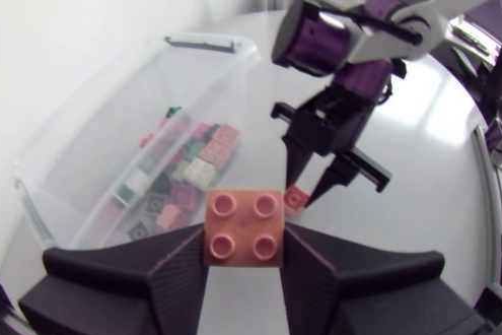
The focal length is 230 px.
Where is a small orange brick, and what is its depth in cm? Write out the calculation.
Position in the image: (244, 211)
Opposite edges: (203, 227), (282, 228)
Size in pixels = √((282 − 203)² + (228 − 227)²) = 79 px
Actual size ≈ 3.2 cm
Depth = focal length × actual size / size in pixels = 230 × 3.2 / 79 = 9.3 cm
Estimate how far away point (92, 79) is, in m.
0.23
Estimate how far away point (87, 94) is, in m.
0.23
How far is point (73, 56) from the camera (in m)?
0.36
